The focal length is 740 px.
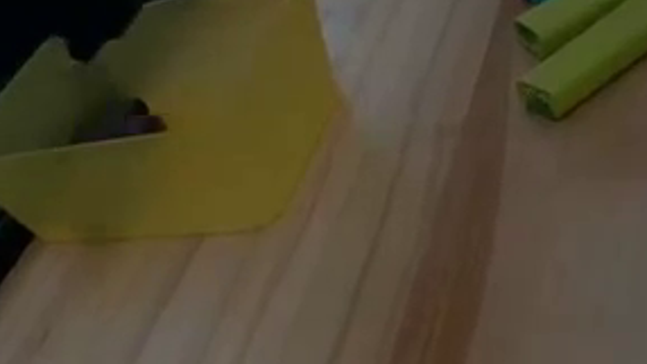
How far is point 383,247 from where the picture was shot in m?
0.297

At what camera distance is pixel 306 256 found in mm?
312

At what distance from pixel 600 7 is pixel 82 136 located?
0.298m

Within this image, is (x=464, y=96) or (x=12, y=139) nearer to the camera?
(x=464, y=96)

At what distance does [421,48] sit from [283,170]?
0.361ft

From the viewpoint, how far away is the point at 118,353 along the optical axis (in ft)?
1.029

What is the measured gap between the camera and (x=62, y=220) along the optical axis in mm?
381

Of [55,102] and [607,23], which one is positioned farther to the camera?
[55,102]

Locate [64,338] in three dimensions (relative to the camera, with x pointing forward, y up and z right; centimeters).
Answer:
(33.8, -7.4, -12.4)

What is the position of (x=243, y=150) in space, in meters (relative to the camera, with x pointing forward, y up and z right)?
(0.316, 0.013, -0.035)

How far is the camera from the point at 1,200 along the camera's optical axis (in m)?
0.385

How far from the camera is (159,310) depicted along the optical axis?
0.324 meters

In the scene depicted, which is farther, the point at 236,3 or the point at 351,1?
the point at 351,1

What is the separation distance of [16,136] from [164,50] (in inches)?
3.82

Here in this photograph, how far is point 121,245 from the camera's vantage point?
377 mm

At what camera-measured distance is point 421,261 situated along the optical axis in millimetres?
283

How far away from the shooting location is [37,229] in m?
0.399

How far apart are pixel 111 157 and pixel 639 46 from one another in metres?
0.228

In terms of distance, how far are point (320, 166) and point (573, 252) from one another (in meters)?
0.136

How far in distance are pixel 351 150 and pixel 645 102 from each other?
12.7 centimetres

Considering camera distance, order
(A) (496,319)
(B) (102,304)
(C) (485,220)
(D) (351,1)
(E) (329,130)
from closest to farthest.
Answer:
(A) (496,319), (C) (485,220), (B) (102,304), (E) (329,130), (D) (351,1)

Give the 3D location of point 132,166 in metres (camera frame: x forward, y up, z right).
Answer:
(0.328, 0.007, -0.086)

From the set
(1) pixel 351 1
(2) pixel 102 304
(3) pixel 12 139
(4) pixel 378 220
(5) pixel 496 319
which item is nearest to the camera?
(5) pixel 496 319
